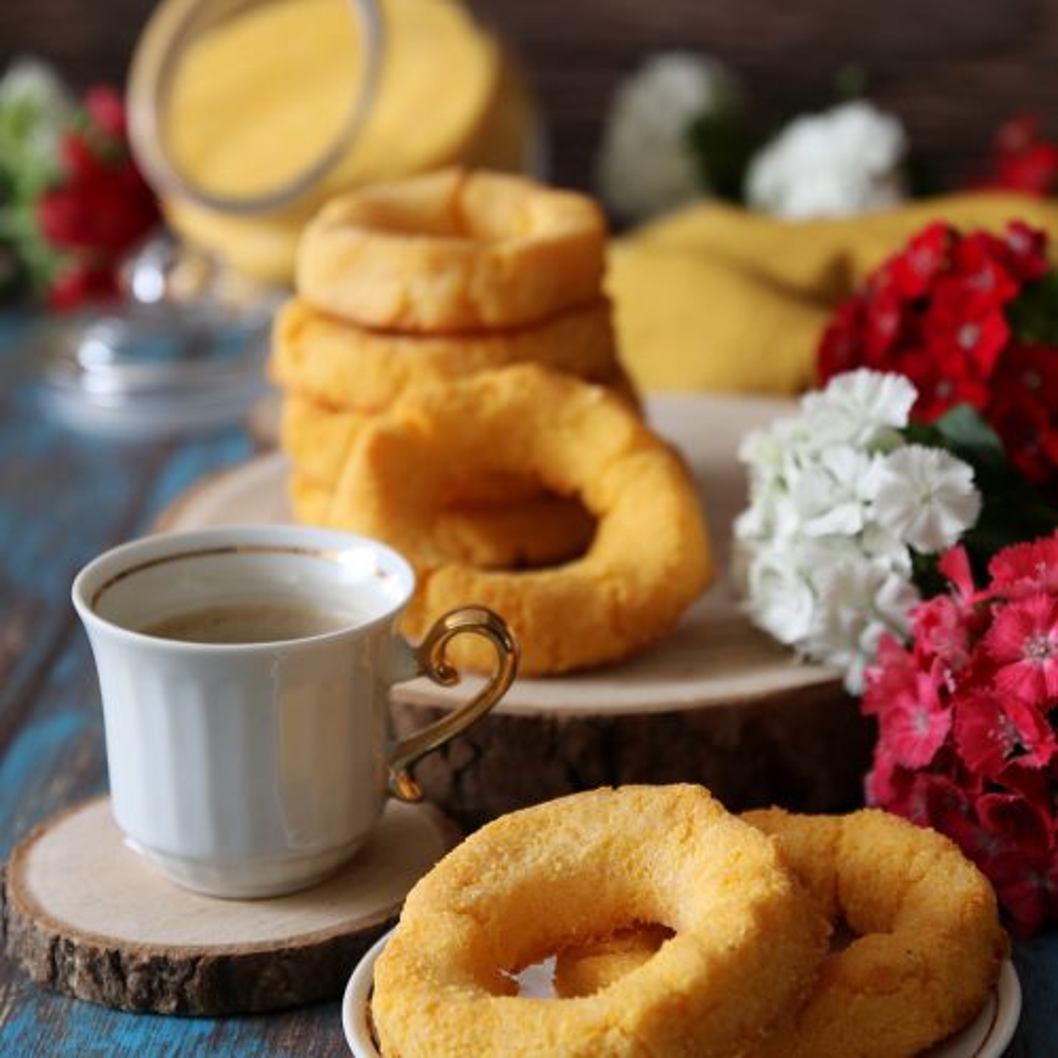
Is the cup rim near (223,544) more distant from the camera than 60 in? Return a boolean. false
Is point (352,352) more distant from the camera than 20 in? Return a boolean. true
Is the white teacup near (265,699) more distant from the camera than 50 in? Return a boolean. false
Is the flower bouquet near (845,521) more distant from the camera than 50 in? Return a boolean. false
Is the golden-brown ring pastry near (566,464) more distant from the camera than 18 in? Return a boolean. true
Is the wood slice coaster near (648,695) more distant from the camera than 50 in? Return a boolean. false
